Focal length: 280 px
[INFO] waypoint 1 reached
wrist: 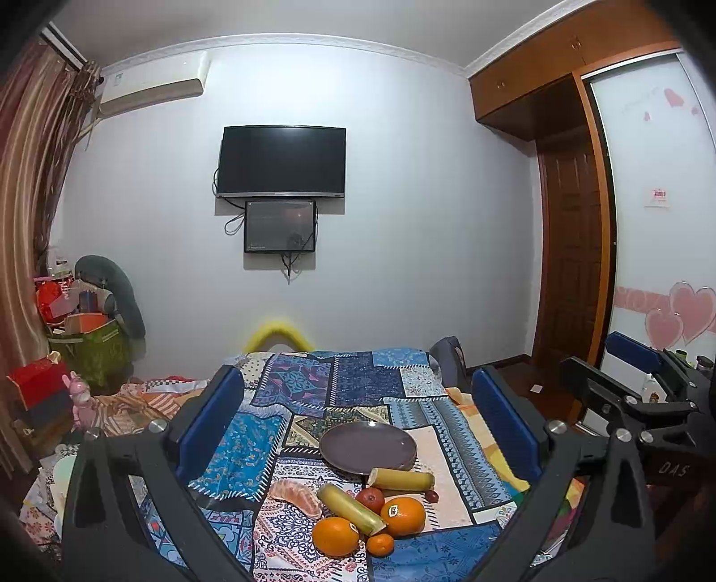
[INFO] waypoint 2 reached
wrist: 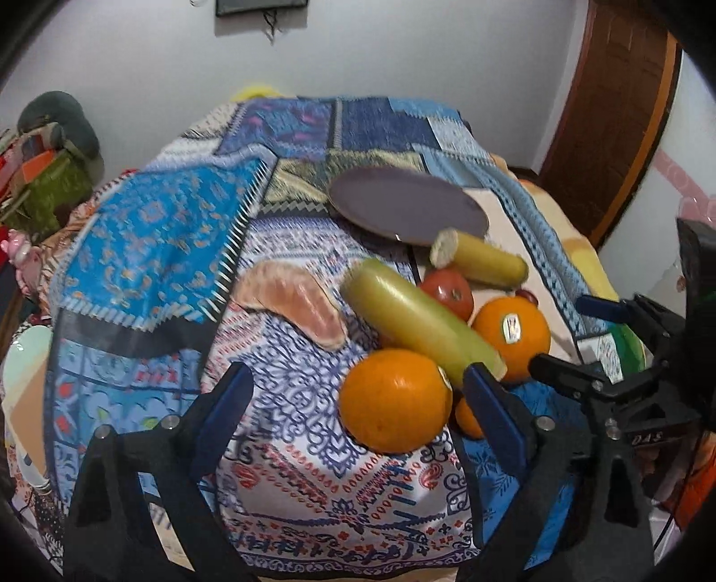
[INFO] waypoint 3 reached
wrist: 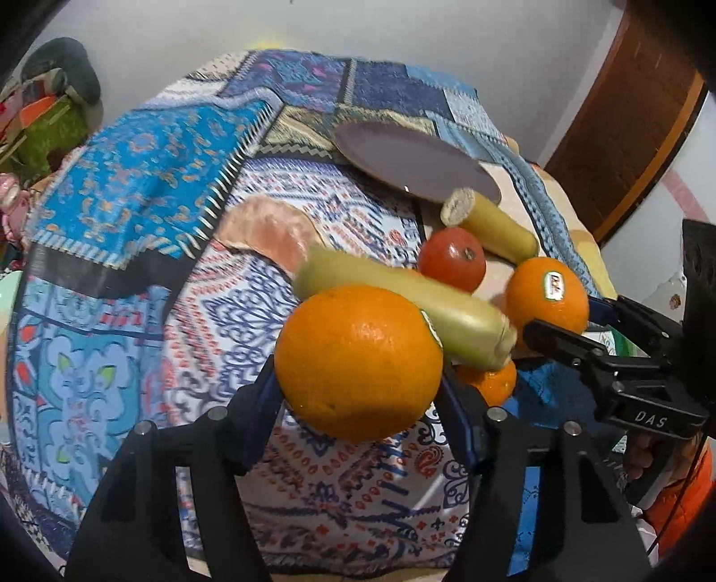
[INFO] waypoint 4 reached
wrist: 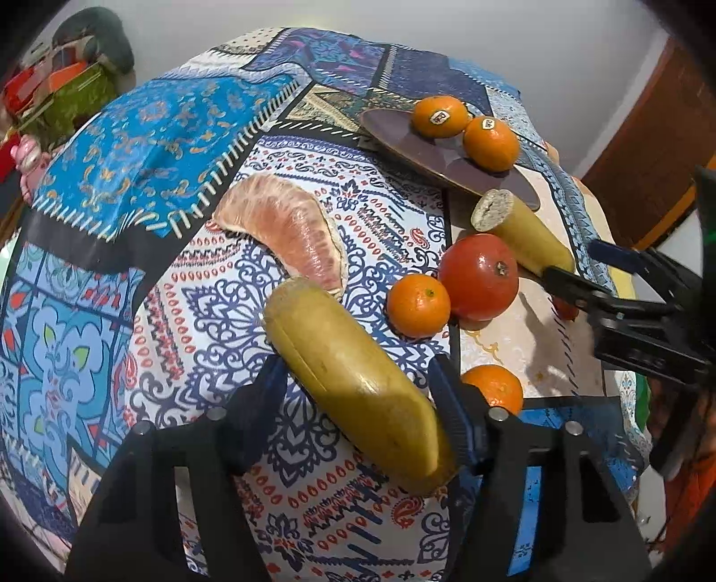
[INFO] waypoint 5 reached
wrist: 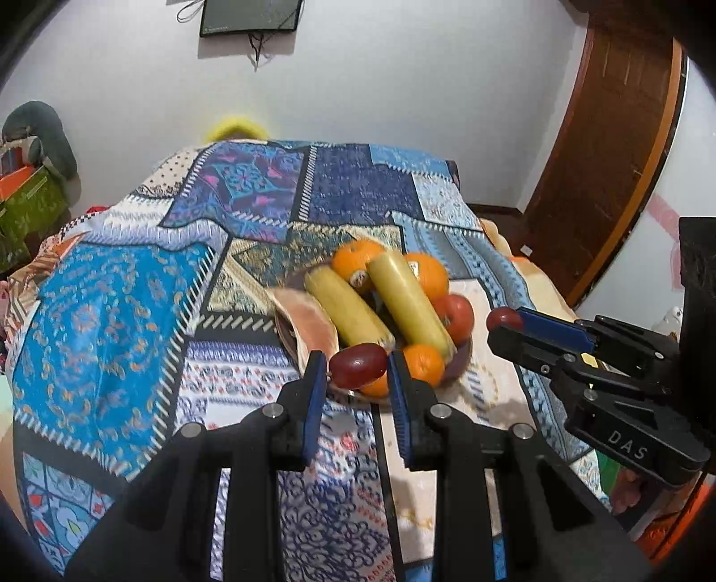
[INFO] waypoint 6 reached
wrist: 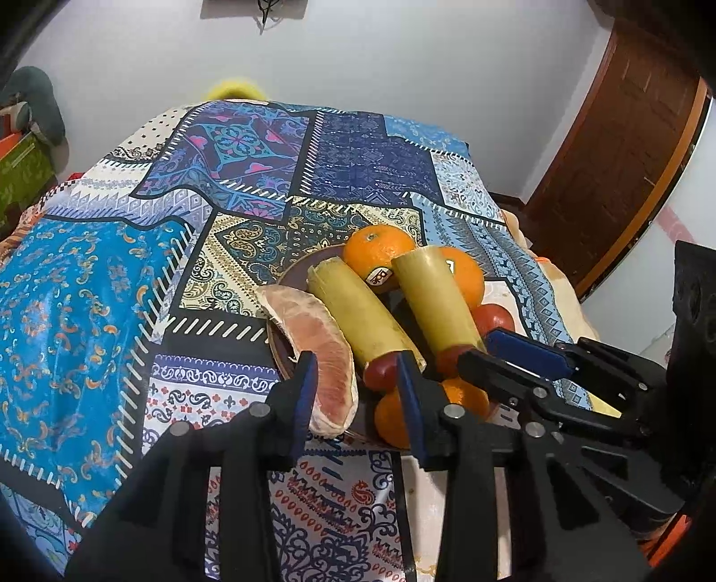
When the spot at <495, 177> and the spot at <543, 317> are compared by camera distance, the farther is the spot at <495, 177>.
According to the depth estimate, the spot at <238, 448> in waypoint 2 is 0.4 feet from the camera.
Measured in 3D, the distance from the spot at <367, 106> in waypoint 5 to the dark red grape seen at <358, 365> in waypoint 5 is 4.4 feet.
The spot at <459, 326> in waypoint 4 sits 0.5 feet from the camera.
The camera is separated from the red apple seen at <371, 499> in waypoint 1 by 1.1 feet.
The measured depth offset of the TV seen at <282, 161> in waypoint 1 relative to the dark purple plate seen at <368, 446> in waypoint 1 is 2.8 feet.
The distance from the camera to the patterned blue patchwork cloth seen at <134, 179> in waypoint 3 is 0.6 feet.
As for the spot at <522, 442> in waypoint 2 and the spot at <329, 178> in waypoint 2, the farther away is the spot at <329, 178> in waypoint 2.
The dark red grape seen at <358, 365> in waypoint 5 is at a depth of 0.4 feet.
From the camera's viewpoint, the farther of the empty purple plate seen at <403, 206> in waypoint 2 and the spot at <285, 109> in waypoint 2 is the spot at <285, 109> in waypoint 2.
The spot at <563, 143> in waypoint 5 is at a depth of 4.6 feet.
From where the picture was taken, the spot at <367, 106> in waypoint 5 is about 3.7 feet away.
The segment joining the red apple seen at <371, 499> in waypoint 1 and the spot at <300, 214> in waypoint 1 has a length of 4.5 feet.
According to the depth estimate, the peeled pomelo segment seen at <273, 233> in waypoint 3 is 0.6 feet from the camera.
